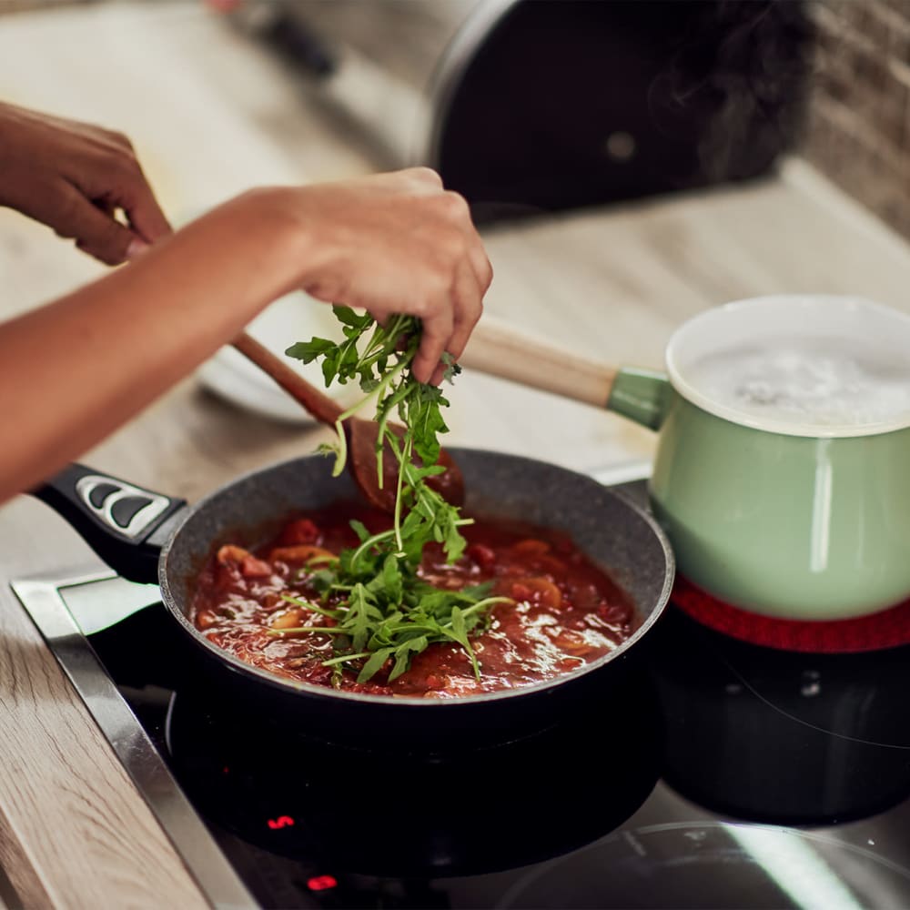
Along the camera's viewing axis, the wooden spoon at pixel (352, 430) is 121 centimeters out.
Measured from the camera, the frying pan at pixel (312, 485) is 127 centimeters away.
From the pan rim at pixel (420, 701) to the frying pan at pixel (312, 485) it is 27 centimeters.
